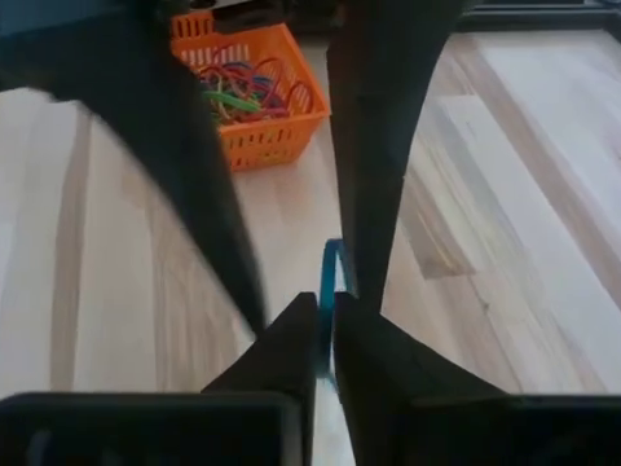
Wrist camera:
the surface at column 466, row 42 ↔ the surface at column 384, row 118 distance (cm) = 45
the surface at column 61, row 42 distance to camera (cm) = 7
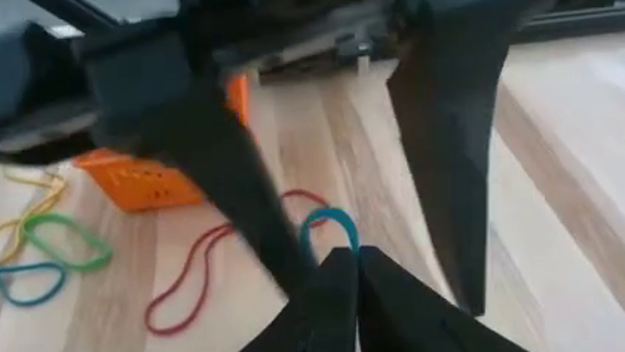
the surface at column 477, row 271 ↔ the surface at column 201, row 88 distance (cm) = 8
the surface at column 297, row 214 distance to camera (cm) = 33
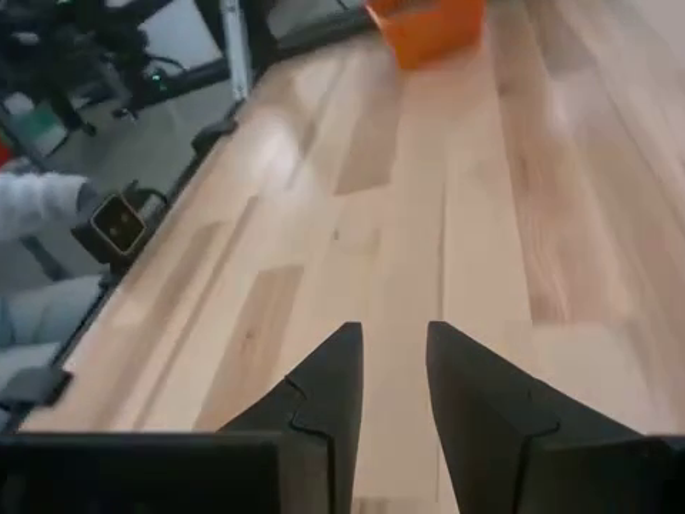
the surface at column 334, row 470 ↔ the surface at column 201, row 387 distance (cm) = 23
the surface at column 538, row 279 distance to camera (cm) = 24
